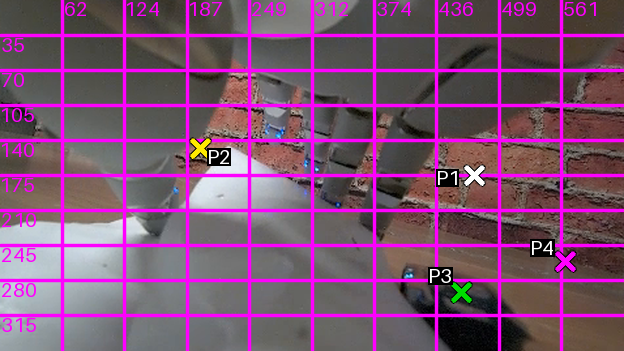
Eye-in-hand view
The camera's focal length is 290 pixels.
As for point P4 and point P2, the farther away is point P2.
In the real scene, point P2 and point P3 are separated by 0.717 meters, point to point.
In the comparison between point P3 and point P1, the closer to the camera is point P3.
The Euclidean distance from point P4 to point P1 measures 0.193 meters.
